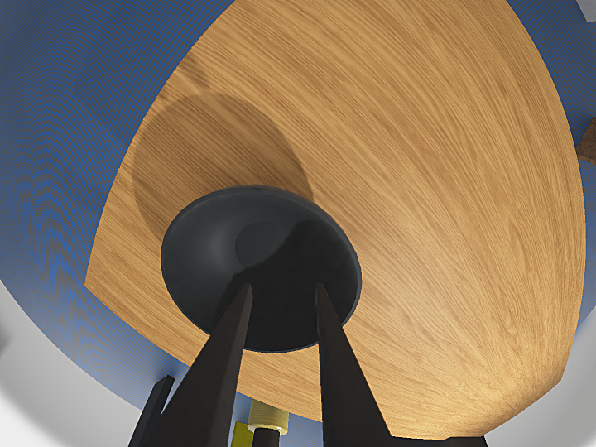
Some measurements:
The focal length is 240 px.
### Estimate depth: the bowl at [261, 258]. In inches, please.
I'd estimate 8.5 inches.

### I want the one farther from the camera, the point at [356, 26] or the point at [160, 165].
Probably the point at [160, 165].

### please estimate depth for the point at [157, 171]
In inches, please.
It's 7.4 inches away.

